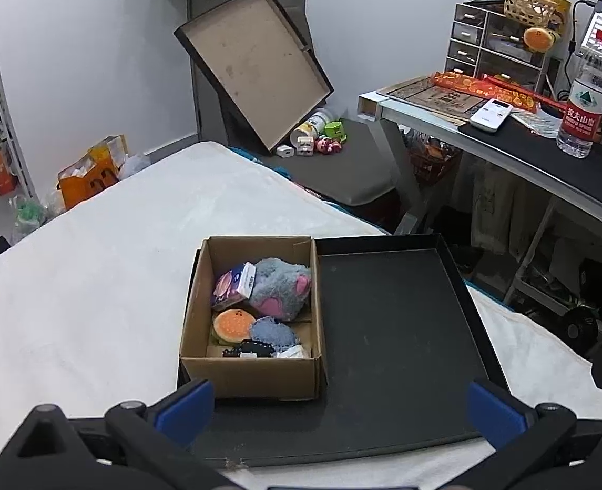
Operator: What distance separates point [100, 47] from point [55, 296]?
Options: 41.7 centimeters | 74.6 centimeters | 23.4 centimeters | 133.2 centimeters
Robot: 133.2 centimeters
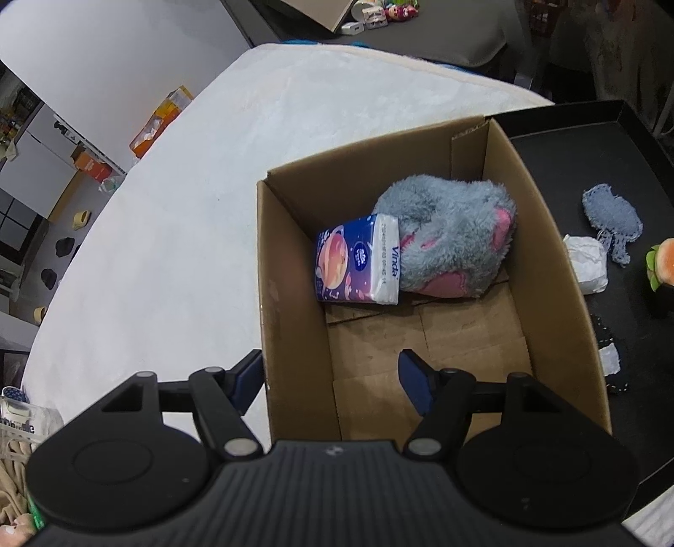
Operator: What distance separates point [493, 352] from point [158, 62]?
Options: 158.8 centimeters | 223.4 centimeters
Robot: 158.8 centimeters
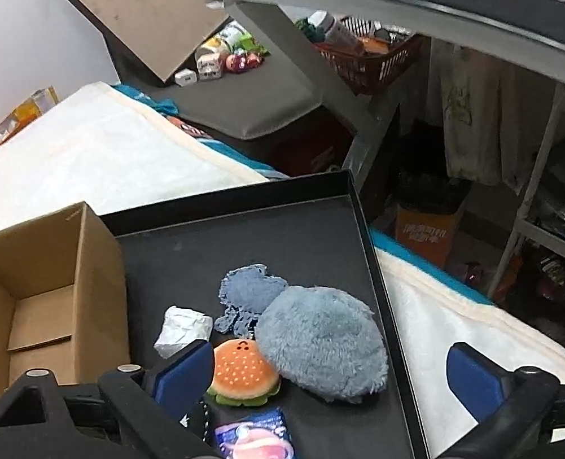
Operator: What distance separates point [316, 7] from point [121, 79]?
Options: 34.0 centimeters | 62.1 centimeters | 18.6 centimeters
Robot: 62.1 centimeters
